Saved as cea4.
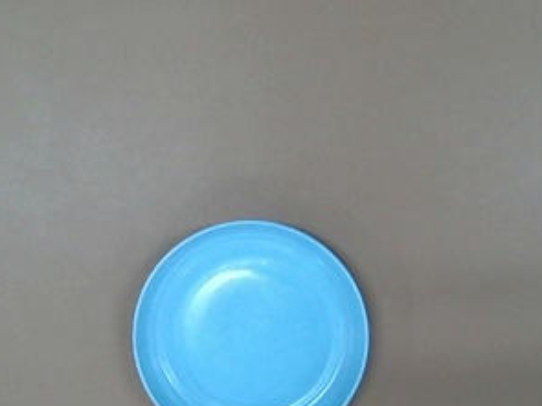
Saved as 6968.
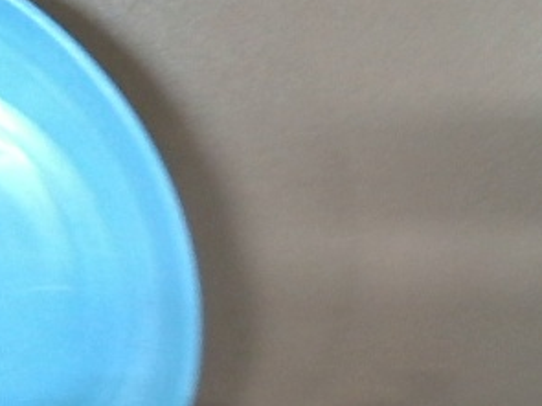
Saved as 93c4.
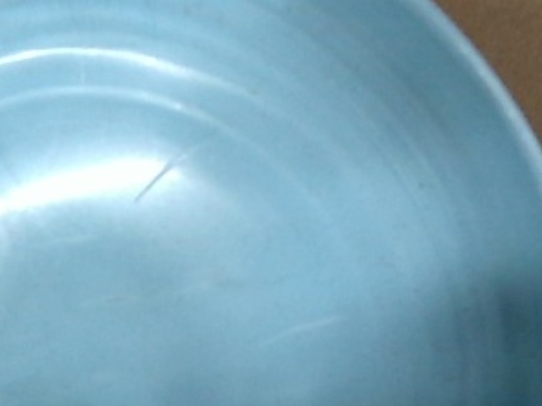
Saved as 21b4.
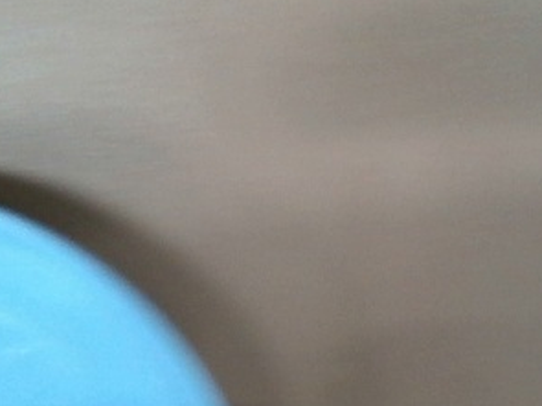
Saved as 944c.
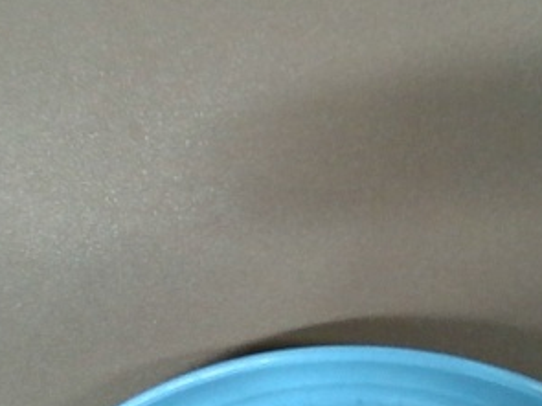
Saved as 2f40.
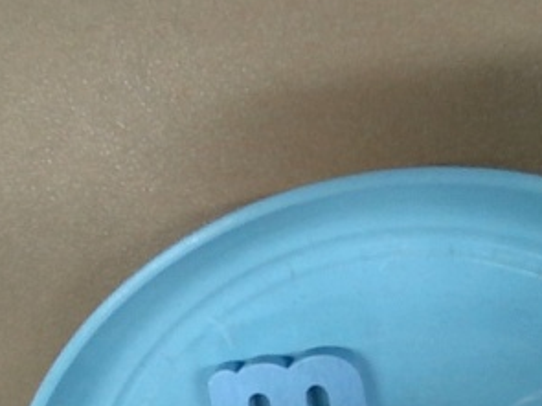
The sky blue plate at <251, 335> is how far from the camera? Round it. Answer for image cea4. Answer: approx. 0.61 meters
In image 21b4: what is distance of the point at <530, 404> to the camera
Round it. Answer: approx. 0.21 meters
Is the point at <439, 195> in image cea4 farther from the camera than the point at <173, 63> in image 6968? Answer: yes
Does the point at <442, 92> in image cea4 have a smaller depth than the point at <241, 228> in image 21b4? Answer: no
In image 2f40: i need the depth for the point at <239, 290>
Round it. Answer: approx. 0.17 meters
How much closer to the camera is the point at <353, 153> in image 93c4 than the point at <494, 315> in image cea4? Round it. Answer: 0.48 meters
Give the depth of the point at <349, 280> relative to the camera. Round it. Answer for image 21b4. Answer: approx. 0.20 meters
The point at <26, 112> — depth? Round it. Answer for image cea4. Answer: approx. 0.62 meters
